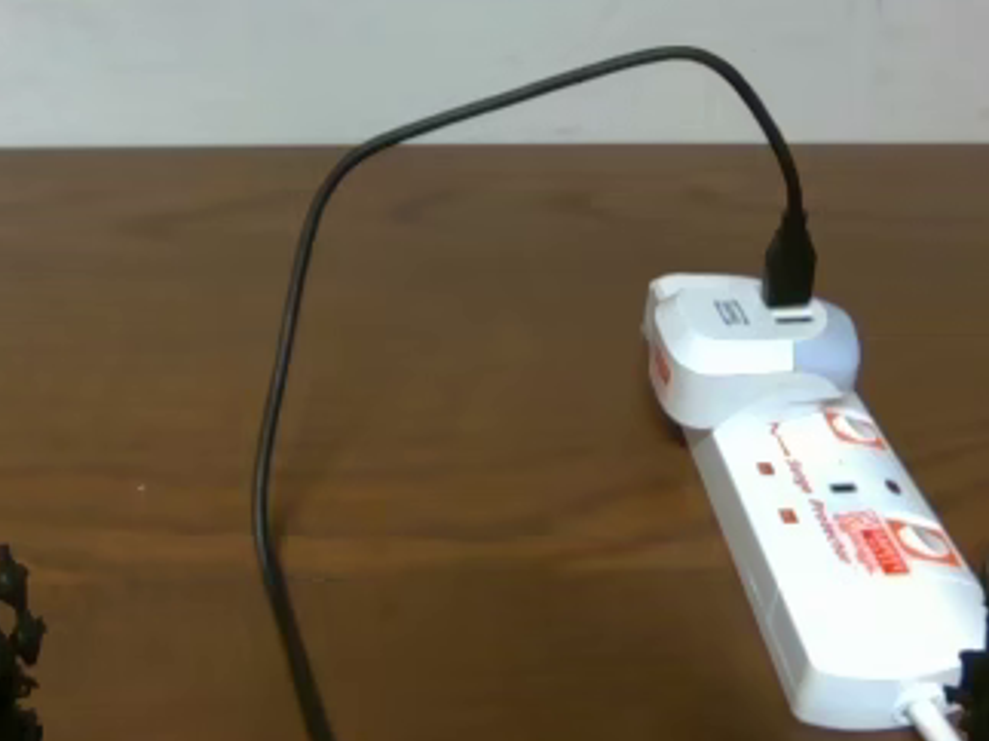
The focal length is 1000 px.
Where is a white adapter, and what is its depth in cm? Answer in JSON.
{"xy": [868, 604], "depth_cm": 27.9}
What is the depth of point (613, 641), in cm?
29.9
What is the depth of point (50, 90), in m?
0.595
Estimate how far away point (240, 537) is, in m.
0.333
